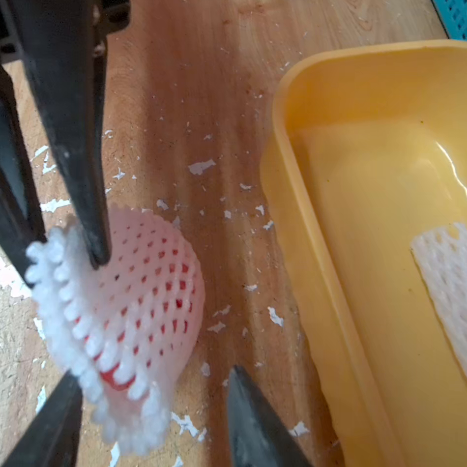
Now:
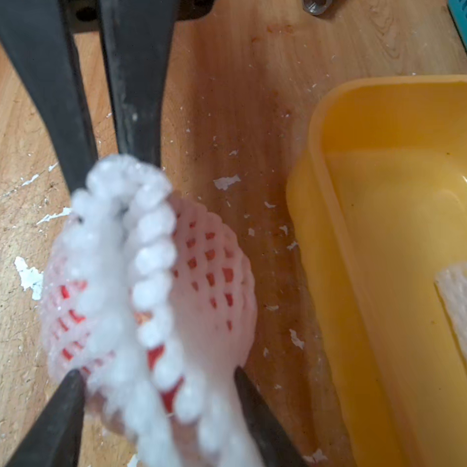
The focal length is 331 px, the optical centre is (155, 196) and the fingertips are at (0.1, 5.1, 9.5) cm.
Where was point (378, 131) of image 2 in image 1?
[345, 105]
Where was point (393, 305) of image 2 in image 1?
[370, 276]
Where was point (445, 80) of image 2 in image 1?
[409, 47]
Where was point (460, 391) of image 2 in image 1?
[439, 355]
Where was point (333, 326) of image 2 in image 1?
[306, 303]
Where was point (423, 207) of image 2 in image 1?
[398, 176]
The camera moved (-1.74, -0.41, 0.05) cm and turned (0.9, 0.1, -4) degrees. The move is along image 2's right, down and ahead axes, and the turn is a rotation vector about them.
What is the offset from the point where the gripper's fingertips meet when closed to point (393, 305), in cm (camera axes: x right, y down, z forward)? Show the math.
Same point in image 1: (370, 276)
Lens distortion: small
Corrected for the turn = (370, 276) rotated by (-0.9, -0.1, 4) degrees = (364, 296)
Parallax in x = 364 - 393 = -29 px
Pixels from centre = 364 - 155 = 209 px
Depth = (focal length * move right - pixels from centre * move ahead) / parallax = (331 * (-1.74) - 209 * 0.05) / (-29) = (-575.94 - 10.45) / (-29) = -586.39 / (-29) = 20.2 cm
Right of the camera ~ 14.6 cm
Down from the camera ~ 6.2 cm
Offset = (right, down, depth) - fingertips = (14.6, 6.2, 20.2) - (0.1, 5.1, 9.5) = (14.5, 1.1, 10.7) cm
Between the fingers? no
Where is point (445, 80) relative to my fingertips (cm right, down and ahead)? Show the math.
Same point in image 1: (409, 47)
Lens distortion: small
Corrected for the turn = (409, 47) rotated by (-0.9, -0.1, 4) degrees = (416, 71)
Parallax in x = 416 - 445 = -29 px
Pixels from centre = 416 - 155 = 261 px
Depth = (focal length * move right - pixels from centre * move ahead) / parallax = (331 * (-1.74) - 261 * 0.05) / (-29) = (-575.94 - 13.05) / (-29) = -588.99 / (-29) = 20.3 cm
Right of the camera ~ 17.9 cm
Down from the camera ~ -6.6 cm
Offset = (right, down, depth) - fingertips = (17.9, -6.6, 20.3) - (0.1, 5.1, 9.5) = (17.8, -11.7, 10.8) cm
Between the fingers? no
